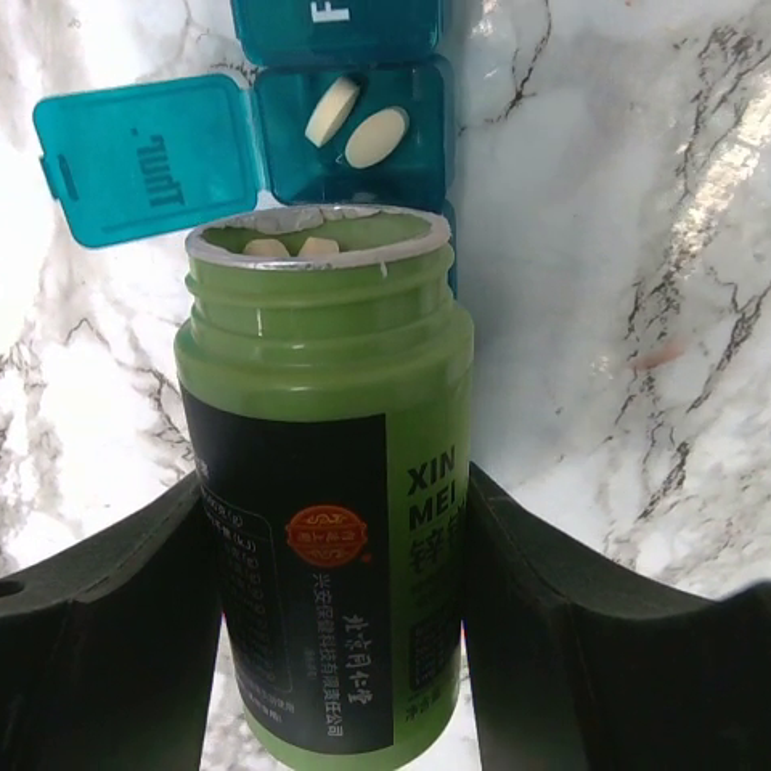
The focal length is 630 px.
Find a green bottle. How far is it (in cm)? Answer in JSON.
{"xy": [326, 365], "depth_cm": 8.6}
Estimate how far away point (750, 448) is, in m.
0.161
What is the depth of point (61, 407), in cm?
23.3
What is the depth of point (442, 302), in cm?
9.5
